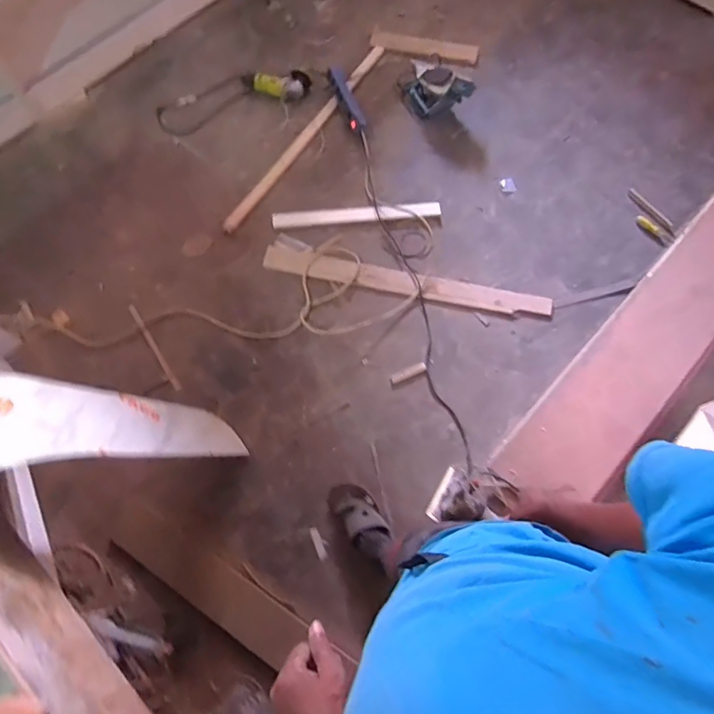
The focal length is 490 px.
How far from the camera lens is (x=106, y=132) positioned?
2.038 m

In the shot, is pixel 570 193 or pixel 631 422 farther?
pixel 570 193

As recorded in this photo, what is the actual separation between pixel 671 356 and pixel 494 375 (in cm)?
51.8

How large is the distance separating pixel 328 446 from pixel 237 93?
1.567m

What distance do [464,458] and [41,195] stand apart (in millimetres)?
1894

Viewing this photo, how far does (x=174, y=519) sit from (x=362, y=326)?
0.838m

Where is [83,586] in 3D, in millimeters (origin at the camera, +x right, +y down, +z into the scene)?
(-767, 641, 1369)

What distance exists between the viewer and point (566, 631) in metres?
0.252

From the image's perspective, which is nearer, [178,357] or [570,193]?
[178,357]

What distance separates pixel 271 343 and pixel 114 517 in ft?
2.296

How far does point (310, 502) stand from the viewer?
4.780ft

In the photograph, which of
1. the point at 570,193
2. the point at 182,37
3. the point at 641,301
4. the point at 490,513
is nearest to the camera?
the point at 490,513

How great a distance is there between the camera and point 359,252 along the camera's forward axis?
1.775m

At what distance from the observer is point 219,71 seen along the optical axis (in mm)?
2119

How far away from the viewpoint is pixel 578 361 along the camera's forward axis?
153.5 cm

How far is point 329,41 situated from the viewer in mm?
2214

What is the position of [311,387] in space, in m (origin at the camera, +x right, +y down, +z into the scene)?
(-0.145, 0.097, 1.570)

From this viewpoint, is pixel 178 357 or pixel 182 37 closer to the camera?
pixel 178 357

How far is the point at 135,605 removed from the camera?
4.495 feet

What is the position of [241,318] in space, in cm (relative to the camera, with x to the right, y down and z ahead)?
(-39.5, -13.0, 166.9)

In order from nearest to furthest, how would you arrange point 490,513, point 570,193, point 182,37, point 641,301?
point 490,513
point 641,301
point 570,193
point 182,37

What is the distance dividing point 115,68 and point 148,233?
82.5 cm

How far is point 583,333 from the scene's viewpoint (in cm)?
167.5
